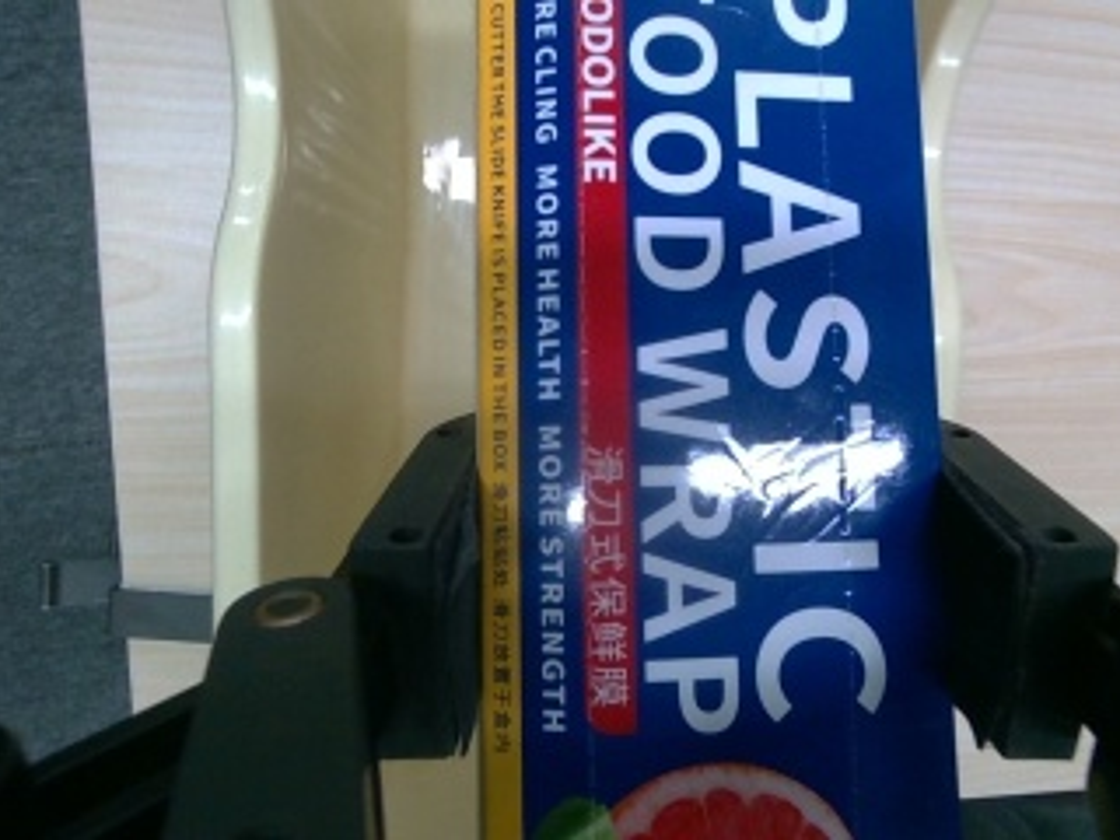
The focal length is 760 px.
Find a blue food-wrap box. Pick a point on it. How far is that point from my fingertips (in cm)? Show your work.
Where the fingertips would meet: at (688, 463), depth ≈ 11.2 cm
Blue food-wrap box: at (715, 691), depth ≈ 8.8 cm
Forward = object depth − fingertip depth = 8.8 − 11.2 = -2.4 cm
Right of the fingertips ≈ 0.1 cm
Down from the fingertips ≈ 2.5 cm
Straight-line distance = √(forward² + right² + down²) = √((-2.4)² + 0.1² + 2.5²) = 3.5 cm
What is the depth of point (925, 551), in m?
0.09
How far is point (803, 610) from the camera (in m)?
0.09
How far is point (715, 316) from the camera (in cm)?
9.4
